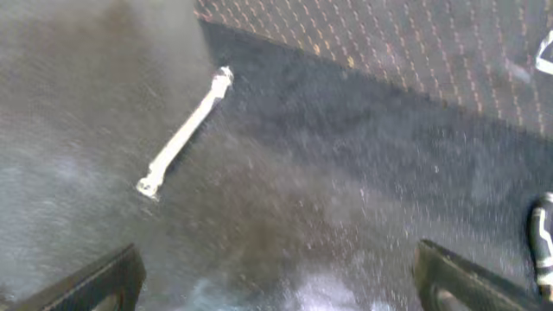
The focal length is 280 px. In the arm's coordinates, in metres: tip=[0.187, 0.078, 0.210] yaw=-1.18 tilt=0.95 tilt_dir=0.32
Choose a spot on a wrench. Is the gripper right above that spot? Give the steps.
Wrench: pixel (149, 184)
Where the gripper would land: (260, 285)
Offset right in the image ≈ -0.132 m
Offset up in the image ≈ 0.098 m
Image right, in the arm's axes = (cos(yaw), sin(yaw)) = (cos(-1.18), sin(-1.18)) = (0.381, -0.925)
Image up, in the arm's axes = (-sin(yaw), cos(yaw)) = (0.925, 0.381)
Move = offset right × image right + offset up × image up = -0.132 × (0.381, -0.925) + 0.098 × (0.925, 0.381) = (0.040, 0.159) m
New position = tip + move = (0.187, 0.078) + (0.040, 0.159) = (0.227, 0.237) m
Length of the move = √(0.040² + 0.159²) = 0.164 m
Lined up (within 0.02 m)? 0.164 ≥ 0.02, so no
